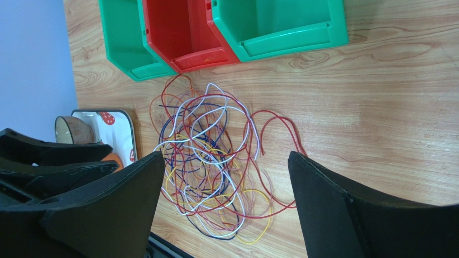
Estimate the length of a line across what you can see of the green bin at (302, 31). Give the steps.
Actual span: about 12.3 cm
Opposite edges: (220, 30), (346, 30)
Apparent span = 346 - 220 = 126 px
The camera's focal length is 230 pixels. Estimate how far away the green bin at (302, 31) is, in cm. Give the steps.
Distance from the camera = focal length * actual span / apparent span = 230 * 12.3 / 126 = 22.5 cm
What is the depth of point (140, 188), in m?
0.108
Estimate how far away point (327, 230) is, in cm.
8.9
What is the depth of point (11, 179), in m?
0.234
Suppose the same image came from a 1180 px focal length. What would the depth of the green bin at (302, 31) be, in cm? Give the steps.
Distance from the camera = focal length * actual span / apparent span = 1180 * 12.3 / 126 = 115.2 cm
